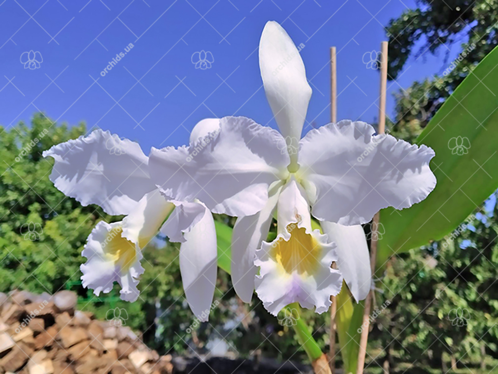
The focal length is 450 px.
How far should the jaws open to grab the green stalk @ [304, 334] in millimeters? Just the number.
8

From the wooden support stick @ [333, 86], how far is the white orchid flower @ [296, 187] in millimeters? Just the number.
91

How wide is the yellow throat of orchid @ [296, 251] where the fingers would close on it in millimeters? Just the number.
25

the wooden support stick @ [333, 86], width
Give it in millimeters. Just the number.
4

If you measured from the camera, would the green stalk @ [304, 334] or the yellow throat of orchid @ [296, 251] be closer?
yellow throat of orchid

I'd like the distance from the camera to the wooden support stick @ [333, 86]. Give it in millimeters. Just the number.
286

